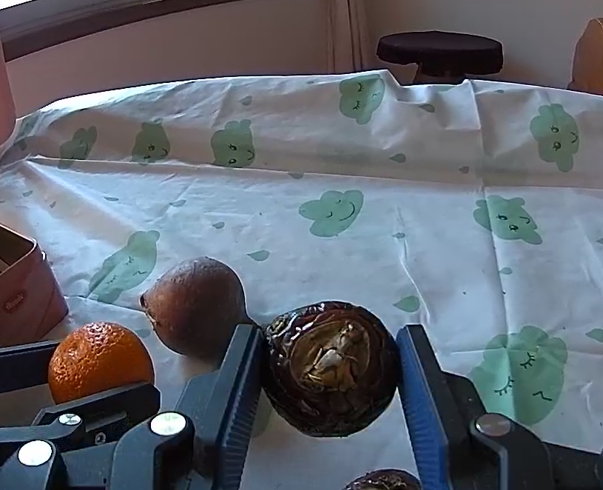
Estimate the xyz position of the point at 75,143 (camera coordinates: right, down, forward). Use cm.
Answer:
(-25.0, -10.8, 44.8)

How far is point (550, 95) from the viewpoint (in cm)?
35.0

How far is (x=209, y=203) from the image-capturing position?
1.143 feet

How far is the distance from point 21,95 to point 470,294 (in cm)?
130.0

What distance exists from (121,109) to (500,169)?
38.0 centimetres

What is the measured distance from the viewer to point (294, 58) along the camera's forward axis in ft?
6.77

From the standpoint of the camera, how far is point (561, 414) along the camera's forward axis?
162 millimetres

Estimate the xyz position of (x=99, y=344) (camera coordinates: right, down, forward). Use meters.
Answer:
(-0.080, 0.040, 0.164)

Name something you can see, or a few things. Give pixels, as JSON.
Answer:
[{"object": "dark brown water chestnut", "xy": [332, 367]}]

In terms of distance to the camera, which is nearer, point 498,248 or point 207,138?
point 498,248

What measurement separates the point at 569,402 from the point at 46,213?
0.41 metres

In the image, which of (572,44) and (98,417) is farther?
(572,44)

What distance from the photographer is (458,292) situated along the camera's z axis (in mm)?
237

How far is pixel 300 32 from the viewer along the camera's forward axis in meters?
2.06

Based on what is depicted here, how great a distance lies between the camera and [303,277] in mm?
265

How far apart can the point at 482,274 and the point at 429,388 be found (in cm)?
17.2

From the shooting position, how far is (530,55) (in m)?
1.99

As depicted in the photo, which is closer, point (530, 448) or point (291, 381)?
point (530, 448)
